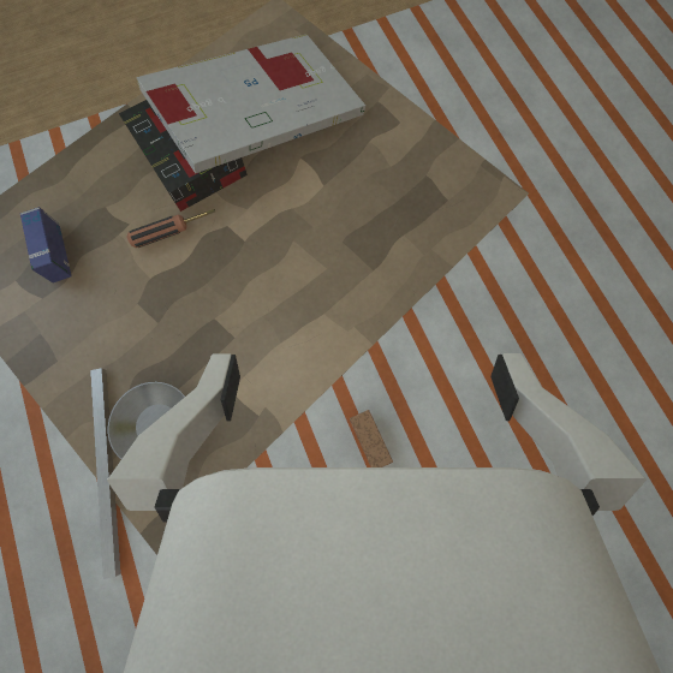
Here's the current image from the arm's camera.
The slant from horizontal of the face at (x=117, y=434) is 41 deg.
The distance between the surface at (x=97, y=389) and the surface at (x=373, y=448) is 288 mm.
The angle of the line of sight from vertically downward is 16 deg.
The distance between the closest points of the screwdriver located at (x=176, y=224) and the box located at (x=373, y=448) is 283 mm.
